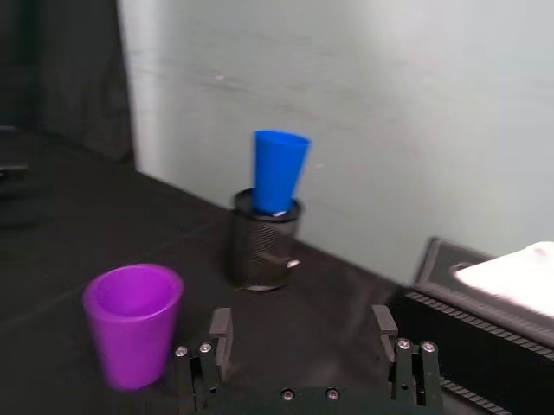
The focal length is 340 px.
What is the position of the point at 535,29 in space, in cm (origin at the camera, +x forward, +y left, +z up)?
(51.2, -39.1, 27.0)

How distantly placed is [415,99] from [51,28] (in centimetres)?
81.3

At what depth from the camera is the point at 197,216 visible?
54.9 centimetres

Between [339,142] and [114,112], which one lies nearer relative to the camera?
[339,142]

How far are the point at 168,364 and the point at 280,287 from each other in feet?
0.532

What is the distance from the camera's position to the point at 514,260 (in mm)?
309

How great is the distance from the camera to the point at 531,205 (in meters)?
0.573

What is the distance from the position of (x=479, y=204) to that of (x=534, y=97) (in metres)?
0.192

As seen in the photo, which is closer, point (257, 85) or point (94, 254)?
point (94, 254)

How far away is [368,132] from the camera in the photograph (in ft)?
2.268

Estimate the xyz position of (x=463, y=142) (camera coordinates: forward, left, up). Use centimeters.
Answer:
(60.3, -33.4, 11.7)

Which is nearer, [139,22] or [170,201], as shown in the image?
[170,201]

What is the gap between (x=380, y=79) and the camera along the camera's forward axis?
650mm

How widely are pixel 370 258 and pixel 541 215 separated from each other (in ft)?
1.063

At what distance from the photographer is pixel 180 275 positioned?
1.329ft

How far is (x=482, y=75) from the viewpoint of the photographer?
56.1 centimetres

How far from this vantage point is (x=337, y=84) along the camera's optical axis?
699mm

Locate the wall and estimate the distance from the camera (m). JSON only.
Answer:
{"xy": [359, 156], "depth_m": 0.714}
